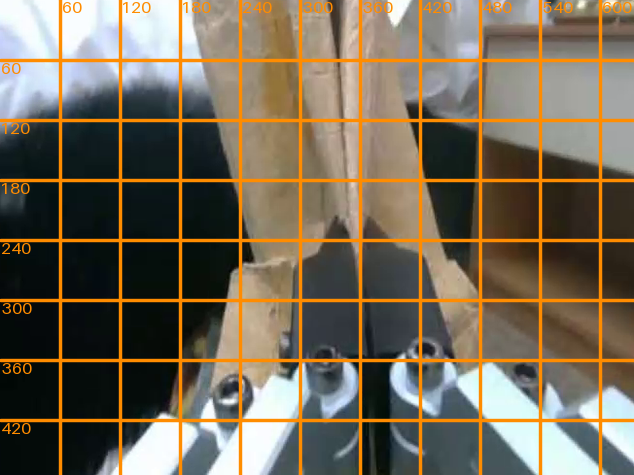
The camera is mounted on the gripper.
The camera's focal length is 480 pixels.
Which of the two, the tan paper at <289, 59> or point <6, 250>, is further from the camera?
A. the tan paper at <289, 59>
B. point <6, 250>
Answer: B. point <6, 250>
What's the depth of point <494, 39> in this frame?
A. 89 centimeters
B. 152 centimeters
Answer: A. 89 centimeters
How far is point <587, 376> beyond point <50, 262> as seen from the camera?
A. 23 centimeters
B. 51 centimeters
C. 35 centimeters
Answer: B. 51 centimeters
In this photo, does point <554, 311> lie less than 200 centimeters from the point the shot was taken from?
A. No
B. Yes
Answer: B. Yes
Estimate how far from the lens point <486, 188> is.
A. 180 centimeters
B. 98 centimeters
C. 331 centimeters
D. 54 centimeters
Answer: B. 98 centimeters
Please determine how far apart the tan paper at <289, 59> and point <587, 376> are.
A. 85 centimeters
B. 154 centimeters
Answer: A. 85 centimeters
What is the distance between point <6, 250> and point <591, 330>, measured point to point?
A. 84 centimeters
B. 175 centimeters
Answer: A. 84 centimeters
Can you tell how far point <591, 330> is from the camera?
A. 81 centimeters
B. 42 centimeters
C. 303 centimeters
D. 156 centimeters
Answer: A. 81 centimeters
